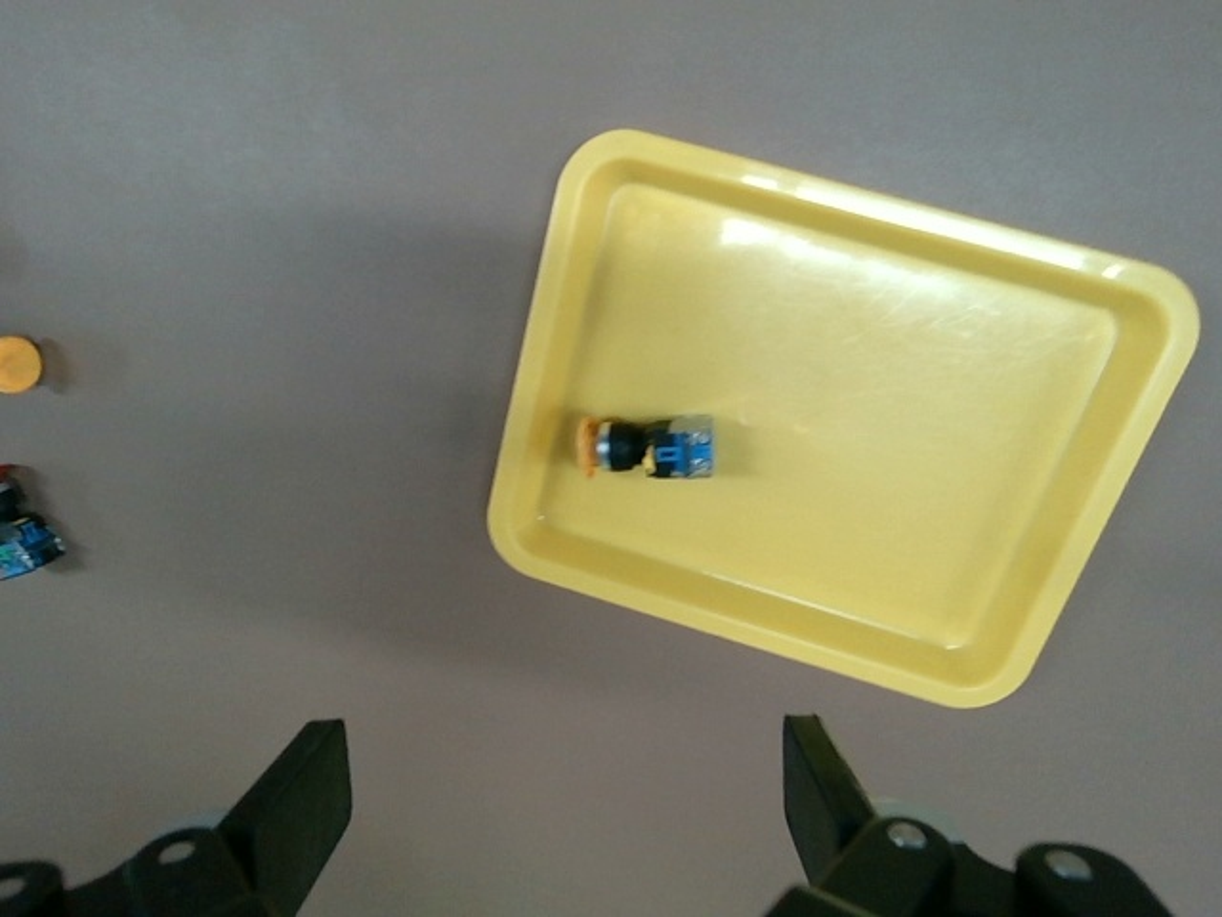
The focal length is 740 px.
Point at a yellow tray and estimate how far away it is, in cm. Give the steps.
Pixel: (936, 390)
Edge pixels: (524, 347), (1115, 502)
Span in the image = √((1115 − 524)² + (502 − 347)²) = 611 px
Actual span ≈ 33.3 cm
Distance from the camera = focal length × actual span ÷ span in the image = 740 × 33.3 ÷ 611 = 40.3 cm
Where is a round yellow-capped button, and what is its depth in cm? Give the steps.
Pixel: (20, 354)
Edge pixels: (21, 339), (21, 390)
Span in the image = 390 − 339 = 51 px
Actual span ≈ 3.4 cm
Distance from the camera = focal length × actual span ÷ span in the image = 740 × 3.4 ÷ 51 = 49.3 cm
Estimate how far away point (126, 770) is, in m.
0.603
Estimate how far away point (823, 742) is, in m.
0.134
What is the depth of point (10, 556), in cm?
52.4
